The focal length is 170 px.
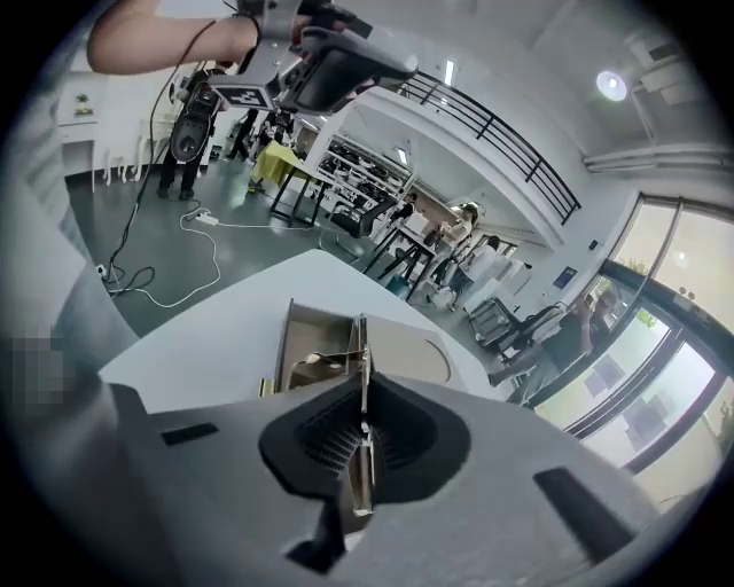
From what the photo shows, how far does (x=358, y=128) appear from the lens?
13.174 ft

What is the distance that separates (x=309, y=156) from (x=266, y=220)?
2.372 metres

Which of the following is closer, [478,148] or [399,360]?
[399,360]

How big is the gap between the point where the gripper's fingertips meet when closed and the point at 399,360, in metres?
0.129

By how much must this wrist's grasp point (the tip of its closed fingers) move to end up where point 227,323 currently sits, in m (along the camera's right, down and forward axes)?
(-0.162, -0.008, 0.066)

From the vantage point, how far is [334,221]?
1.850m

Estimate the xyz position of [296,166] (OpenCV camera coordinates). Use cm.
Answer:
(-78.0, -130.9, 158.2)

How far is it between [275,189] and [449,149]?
10.899 ft

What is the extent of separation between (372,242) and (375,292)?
3.249 metres

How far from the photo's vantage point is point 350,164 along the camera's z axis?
3.014 m

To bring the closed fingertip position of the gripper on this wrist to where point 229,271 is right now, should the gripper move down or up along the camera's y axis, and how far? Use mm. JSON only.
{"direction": "up", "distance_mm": 167}

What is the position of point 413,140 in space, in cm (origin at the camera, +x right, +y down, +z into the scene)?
(108.5, -351.0, 333.8)

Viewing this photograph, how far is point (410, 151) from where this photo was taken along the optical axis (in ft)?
13.639

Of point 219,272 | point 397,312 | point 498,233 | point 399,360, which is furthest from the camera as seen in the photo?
point 498,233

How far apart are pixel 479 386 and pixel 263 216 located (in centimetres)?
247.5

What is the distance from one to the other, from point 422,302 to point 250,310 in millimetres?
2725

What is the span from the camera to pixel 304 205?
2.975 meters

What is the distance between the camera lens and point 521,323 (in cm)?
241.5

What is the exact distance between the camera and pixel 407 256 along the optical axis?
83.19 inches

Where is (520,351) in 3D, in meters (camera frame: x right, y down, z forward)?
(2.675, 1.140, 2.355)

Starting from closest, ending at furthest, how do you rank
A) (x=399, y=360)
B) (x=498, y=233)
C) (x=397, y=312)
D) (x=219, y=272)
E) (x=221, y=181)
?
(x=399, y=360)
(x=397, y=312)
(x=219, y=272)
(x=221, y=181)
(x=498, y=233)

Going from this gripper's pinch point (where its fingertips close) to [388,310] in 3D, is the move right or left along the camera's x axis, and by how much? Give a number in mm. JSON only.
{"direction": "right", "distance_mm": 54}

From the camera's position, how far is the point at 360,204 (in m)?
4.310

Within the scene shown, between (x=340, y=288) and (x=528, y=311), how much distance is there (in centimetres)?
380.3

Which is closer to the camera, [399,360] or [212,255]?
[399,360]

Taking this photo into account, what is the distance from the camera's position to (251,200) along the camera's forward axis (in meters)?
2.015

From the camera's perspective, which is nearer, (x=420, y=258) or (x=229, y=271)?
(x=229, y=271)
